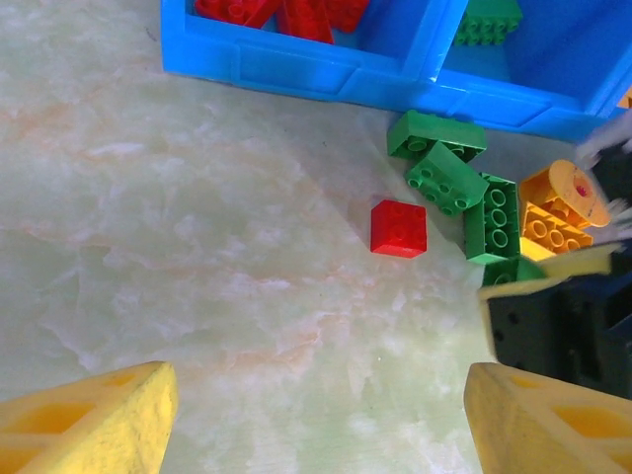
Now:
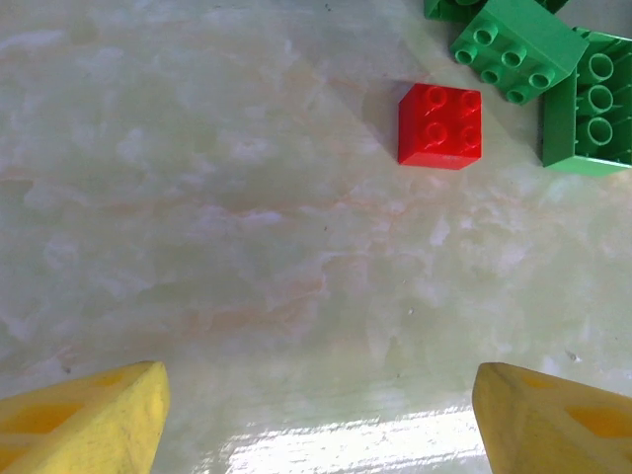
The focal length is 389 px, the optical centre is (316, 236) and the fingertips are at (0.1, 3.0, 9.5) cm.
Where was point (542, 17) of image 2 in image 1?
[460, 164]
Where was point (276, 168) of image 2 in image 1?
[287, 249]
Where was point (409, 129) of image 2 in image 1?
[378, 228]
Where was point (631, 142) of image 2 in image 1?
[518, 247]
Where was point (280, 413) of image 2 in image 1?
[284, 435]
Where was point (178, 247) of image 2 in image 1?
[214, 302]
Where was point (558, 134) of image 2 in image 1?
[474, 238]
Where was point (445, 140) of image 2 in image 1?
[403, 238]
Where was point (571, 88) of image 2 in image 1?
[480, 209]
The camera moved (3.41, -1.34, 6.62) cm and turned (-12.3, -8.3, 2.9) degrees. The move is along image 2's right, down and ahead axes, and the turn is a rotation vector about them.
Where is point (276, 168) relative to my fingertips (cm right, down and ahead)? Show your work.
Match in image 1: (287, 249)
Lens distortion: small
Without the rotation = (287, 249) rotated by (12.3, 8.3, -2.9) degrees = (342, 165)
Shift in x = 342 - 276 = 66 px
Pixels from centre = 342 - 316 = 26 px
Depth = (focal length · move right - pixels from centre · move ahead) / shift = (389 · 3.41 - 26 · 6.62) / 66 = (1326.49 - 172.12) / 66 = 1154.37 / 66 = 17.5 cm
Right of the camera = (x - centre x) · depth / focal length = (276 - 316) · 17.5 / 389 = -1.8 cm
Down from the camera = (y - centre y) · depth / focal length = (168 - 236) · 17.5 / 389 = -3.1 cm
From the fingertips = (right, down, depth) - fingertips = (-1.8, -3.1, 17.5) - (0.1, 3.0, 9.5) = (-1.9, -6.1, 8.0) cm
Would the fingertips close on that exact spot? no
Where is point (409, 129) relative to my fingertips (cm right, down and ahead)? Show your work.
Match in image 1: (378, 228)
Lens distortion: small
Without the rotation = (378, 228) rotated by (12.3, 8.3, -2.9) degrees = (438, 136)
Shift in x = 438 - 409 = 29 px
Pixels from centre = 438 - 316 = 122 px
Depth = (focal length · move right - pixels from centre · move ahead) / shift = (389 · 3.41 - 122 · 6.62) / 29 = (1326.49 - 807.64) / 29 = 518.85 / 29 = 17.9 cm
Right of the camera = (x - centre x) · depth / focal length = (409 - 316) · 17.9 / 389 = 4.3 cm
Down from the camera = (y - centre y) · depth / focal length = (129 - 236) · 17.9 / 389 = -4.9 cm
From the fingertips = (right, down, depth) - fingertips = (4.3, -4.9, 17.9) - (0.1, 3.0, 9.5) = (4.2, -7.9, 8.4) cm
Would the fingertips close on that exact spot? no
